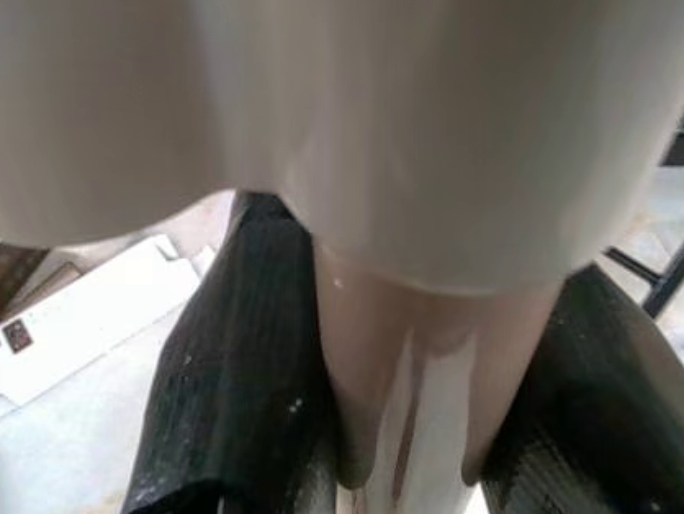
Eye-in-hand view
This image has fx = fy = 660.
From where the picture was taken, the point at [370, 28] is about 48 millimetres away.
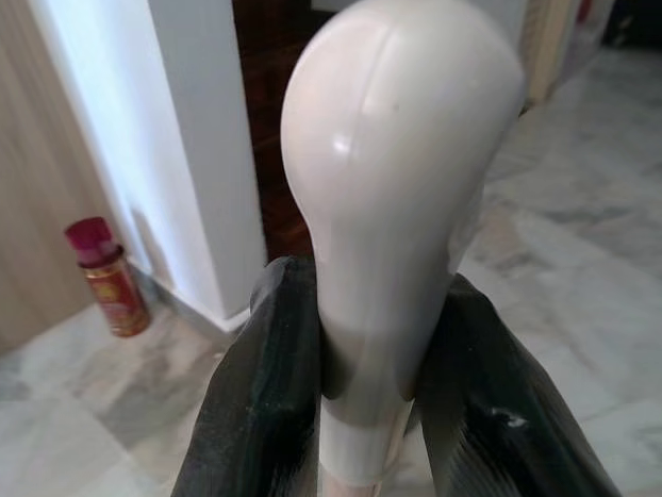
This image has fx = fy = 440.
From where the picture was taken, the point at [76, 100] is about 957 millimetres away.
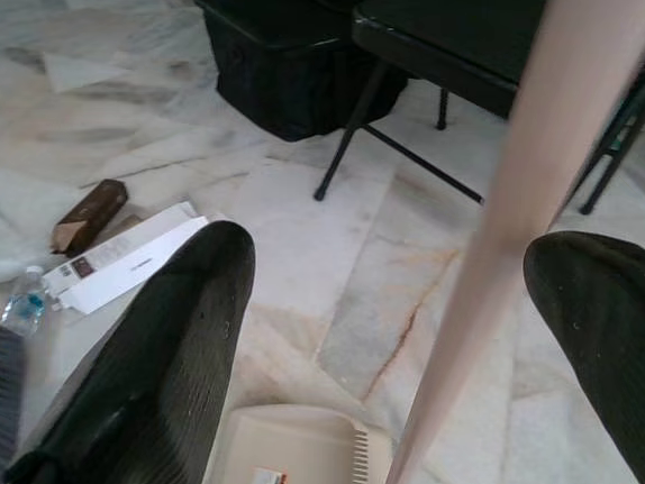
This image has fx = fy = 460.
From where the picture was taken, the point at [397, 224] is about 947 millimetres away.
